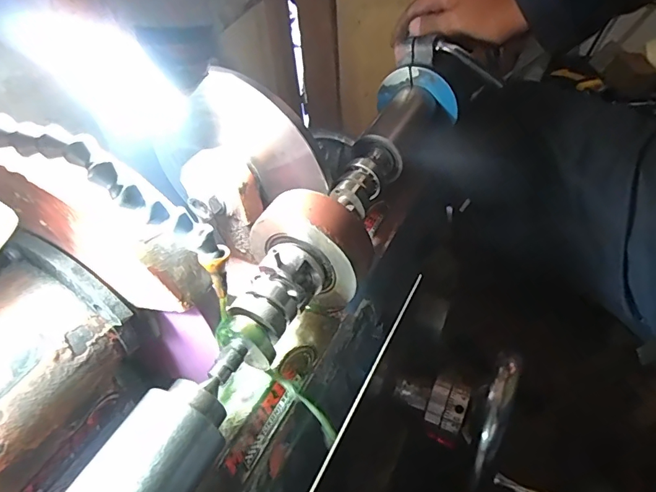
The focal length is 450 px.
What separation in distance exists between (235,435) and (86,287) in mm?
121

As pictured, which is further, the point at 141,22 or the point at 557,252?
the point at 141,22

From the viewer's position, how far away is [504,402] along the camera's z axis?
0.34 metres

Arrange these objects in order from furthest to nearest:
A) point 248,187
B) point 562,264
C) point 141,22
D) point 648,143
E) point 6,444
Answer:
1. point 141,22
2. point 562,264
3. point 648,143
4. point 248,187
5. point 6,444

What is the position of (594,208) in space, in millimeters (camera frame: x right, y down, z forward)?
(296, -41, 516)

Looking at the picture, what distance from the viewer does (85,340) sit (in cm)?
25.5

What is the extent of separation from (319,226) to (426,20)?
31.4 centimetres

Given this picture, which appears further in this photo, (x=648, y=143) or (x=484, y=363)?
(x=484, y=363)

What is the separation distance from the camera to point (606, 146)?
51.5 cm

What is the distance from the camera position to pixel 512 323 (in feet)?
2.57

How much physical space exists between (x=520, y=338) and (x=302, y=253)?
0.61 m

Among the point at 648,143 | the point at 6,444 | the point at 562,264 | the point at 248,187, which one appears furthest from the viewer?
the point at 562,264

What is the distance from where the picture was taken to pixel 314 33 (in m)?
1.35

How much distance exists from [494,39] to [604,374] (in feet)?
1.94

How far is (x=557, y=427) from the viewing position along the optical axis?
889 millimetres

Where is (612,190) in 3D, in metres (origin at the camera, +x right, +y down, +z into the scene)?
(0.311, -0.060, 0.507)

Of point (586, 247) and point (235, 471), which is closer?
point (235, 471)

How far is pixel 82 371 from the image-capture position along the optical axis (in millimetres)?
256

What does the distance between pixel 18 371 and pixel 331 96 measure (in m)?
1.40

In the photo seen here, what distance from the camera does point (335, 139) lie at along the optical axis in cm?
55.8

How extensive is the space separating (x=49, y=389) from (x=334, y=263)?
17.6cm

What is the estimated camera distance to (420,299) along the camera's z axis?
32.54 inches

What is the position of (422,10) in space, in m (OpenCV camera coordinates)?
(0.098, -0.247, 0.480)
